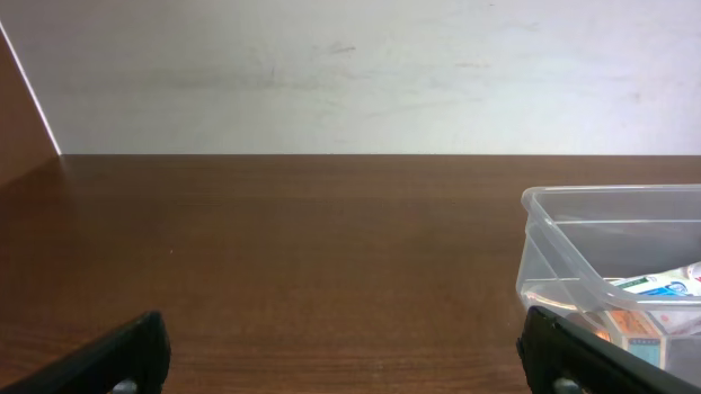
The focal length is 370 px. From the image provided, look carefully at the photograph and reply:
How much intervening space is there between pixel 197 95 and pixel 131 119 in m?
0.133

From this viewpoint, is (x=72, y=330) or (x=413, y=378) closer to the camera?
(x=413, y=378)

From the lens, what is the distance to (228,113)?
60.4cm

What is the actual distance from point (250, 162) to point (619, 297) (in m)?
0.524

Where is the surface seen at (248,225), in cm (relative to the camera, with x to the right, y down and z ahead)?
(-12.4, 3.5, 44.5)

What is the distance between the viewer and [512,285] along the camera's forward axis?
34.8cm

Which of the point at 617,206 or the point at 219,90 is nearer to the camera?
the point at 617,206

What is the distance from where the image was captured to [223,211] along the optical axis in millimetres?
475

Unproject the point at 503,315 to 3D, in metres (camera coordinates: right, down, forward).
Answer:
(0.132, 0.103, 0.316)

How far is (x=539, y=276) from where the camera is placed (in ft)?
0.997

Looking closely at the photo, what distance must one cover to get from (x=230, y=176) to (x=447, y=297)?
380 millimetres

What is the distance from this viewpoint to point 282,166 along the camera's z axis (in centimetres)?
59.6

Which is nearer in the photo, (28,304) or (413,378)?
(413,378)

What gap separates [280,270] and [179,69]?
39.5 cm

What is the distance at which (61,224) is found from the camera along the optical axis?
17.92 inches

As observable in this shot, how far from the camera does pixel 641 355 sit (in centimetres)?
23.4

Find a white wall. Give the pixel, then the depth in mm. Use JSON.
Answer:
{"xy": [347, 74], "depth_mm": 565}

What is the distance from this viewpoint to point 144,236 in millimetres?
427
